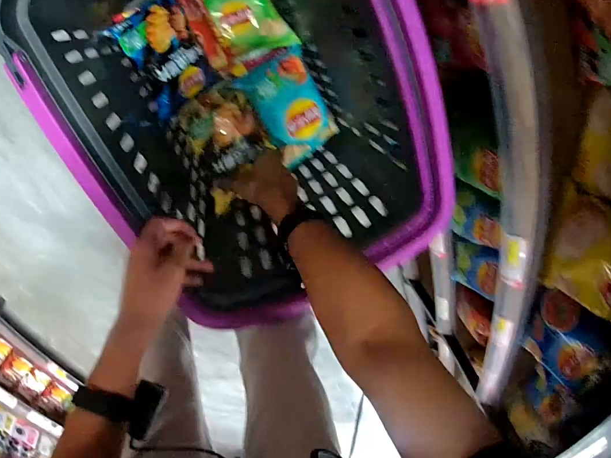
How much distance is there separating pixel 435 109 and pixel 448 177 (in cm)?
10.3

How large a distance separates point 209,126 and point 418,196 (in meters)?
0.391

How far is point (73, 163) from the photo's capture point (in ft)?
1.039

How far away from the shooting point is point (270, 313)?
53.1 cm

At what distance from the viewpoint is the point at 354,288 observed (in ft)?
1.032

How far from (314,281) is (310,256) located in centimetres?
2.7

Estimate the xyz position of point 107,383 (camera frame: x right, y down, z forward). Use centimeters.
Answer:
(-18.8, 15.9, 28.7)

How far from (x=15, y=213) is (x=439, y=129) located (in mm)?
1016

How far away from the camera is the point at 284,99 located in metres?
0.630

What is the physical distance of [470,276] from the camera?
0.676m

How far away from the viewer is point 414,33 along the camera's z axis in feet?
1.131

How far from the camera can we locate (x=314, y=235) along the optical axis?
386 millimetres

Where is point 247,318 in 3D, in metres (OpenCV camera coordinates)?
(-0.085, 0.137, 0.520)

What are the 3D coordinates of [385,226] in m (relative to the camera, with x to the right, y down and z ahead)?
(0.126, -0.004, 0.545)

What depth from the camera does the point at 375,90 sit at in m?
0.488

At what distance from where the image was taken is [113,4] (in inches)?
21.51
